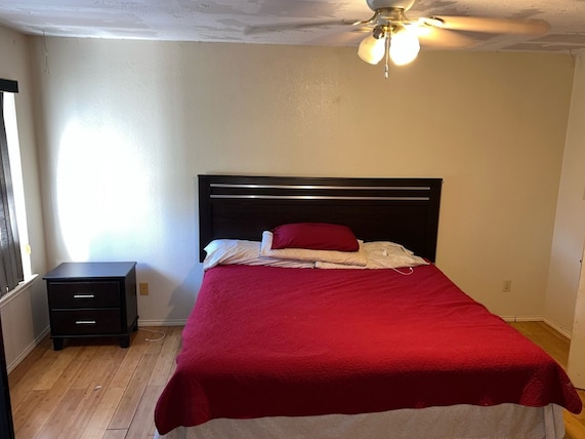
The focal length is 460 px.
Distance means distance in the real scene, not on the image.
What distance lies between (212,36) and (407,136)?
5.32ft

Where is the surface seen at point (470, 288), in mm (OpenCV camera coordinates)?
(1516, 588, 3910)

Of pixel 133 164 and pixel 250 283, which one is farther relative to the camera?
pixel 133 164

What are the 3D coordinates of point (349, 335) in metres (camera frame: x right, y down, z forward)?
(0.28, 0.56, 2.24)

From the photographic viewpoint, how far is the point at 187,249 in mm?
3692

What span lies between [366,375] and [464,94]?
2.50 meters

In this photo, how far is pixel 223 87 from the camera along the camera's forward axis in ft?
11.4

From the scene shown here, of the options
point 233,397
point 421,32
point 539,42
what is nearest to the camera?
point 233,397

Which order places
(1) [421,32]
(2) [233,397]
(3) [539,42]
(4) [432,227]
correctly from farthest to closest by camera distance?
(4) [432,227] > (3) [539,42] > (1) [421,32] > (2) [233,397]

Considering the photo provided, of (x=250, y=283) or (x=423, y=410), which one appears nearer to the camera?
(x=423, y=410)

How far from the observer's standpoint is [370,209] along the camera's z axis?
143 inches

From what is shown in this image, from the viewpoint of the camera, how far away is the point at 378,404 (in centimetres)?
201

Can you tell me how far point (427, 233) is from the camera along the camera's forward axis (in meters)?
3.72

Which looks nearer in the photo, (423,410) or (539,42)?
(423,410)

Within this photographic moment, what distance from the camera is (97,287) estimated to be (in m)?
3.28

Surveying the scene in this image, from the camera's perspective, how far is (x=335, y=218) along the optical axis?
3.64 m

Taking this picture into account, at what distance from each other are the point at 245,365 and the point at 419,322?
3.12 ft

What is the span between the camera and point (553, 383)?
6.74 feet

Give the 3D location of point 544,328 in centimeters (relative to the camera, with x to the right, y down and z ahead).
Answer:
(211, 91, 384)

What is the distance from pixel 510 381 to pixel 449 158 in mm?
2046

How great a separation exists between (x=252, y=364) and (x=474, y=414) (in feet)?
3.37

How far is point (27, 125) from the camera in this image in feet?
10.9

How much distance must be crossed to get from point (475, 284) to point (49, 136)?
3557mm
